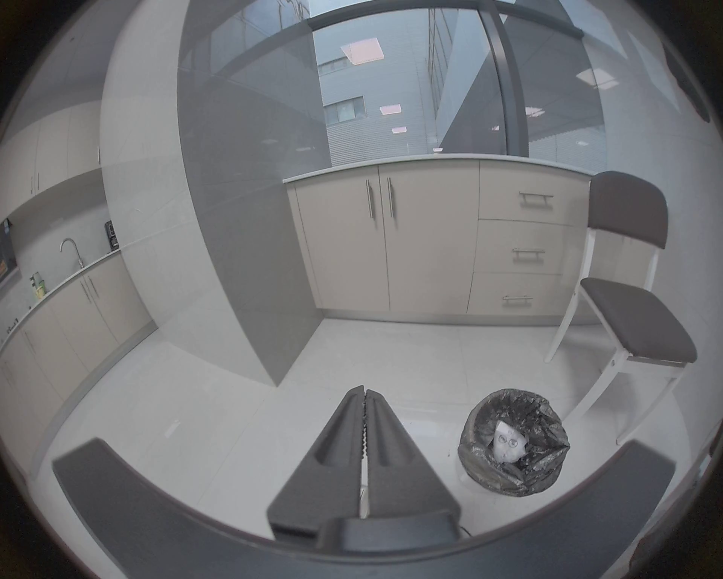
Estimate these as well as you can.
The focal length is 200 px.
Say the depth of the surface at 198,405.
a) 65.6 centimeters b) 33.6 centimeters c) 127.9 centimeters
a

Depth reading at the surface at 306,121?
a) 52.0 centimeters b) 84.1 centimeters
b

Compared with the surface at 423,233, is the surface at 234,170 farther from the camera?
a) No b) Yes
a

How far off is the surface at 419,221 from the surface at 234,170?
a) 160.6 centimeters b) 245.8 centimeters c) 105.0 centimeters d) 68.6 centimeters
d

